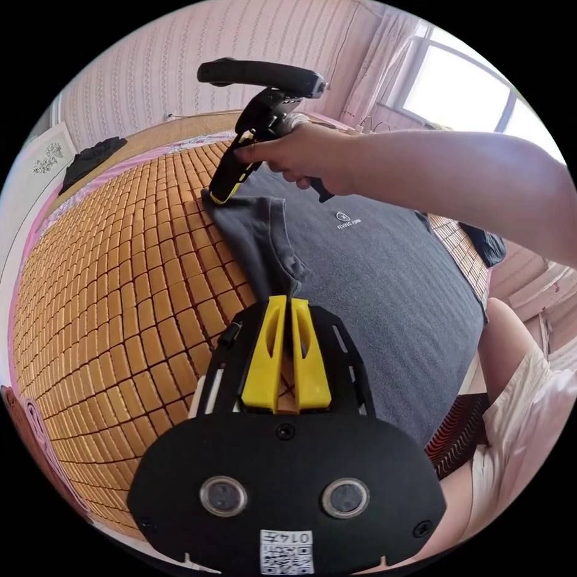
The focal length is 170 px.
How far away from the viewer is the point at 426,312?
0.657 feet

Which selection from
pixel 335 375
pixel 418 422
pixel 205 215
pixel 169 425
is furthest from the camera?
pixel 205 215

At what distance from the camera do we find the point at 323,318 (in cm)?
9.9

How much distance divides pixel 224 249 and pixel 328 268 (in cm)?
12.9

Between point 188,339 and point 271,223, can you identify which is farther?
point 271,223

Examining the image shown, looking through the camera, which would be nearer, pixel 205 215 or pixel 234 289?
pixel 234 289

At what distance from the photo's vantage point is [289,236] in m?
0.222

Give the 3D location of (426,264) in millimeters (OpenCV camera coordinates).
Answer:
(251, -46, 251)

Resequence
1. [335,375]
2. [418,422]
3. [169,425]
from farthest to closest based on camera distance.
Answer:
1. [418,422]
2. [169,425]
3. [335,375]

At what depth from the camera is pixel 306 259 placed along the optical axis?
206 mm

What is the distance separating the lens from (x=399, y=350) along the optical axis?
167mm

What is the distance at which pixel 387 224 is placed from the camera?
0.932ft

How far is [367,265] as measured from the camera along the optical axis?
22.1cm

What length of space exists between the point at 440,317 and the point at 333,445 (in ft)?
0.902

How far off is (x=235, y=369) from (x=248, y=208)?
0.228 meters

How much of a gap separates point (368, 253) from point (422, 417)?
23.3cm

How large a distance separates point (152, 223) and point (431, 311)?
1.432 feet

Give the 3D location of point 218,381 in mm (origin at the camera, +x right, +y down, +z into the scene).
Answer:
(-30, 40, 64)

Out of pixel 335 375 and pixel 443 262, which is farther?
pixel 443 262

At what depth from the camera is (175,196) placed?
237 millimetres

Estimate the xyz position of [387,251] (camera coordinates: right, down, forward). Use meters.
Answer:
(0.156, -0.060, 0.244)

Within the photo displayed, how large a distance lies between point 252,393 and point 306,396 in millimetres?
22

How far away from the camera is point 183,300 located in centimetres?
15.7
